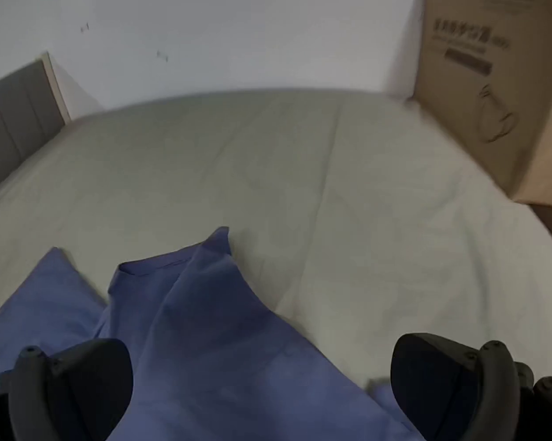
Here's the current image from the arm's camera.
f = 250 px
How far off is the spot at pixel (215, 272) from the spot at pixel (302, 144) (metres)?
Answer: 0.310 metres.
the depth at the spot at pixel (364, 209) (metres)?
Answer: 0.333 metres.
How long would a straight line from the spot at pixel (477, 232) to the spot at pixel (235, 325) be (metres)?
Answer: 0.351 metres.
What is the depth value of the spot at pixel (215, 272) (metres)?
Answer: 0.258 metres.
